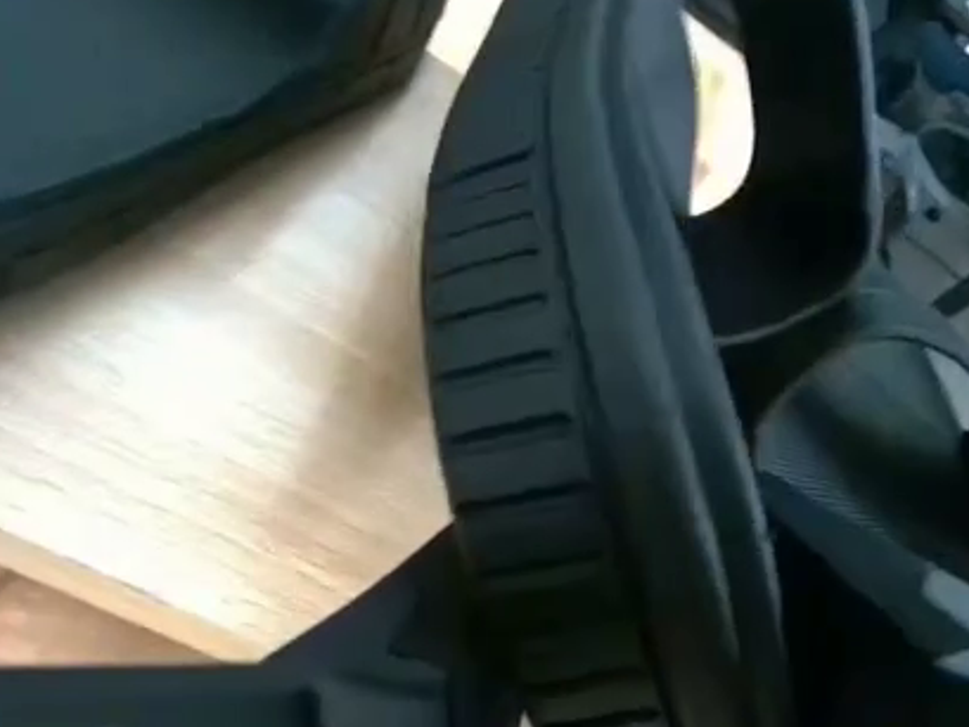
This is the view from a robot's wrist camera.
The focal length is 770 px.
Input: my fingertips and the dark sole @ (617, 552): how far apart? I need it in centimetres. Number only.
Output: 4.4
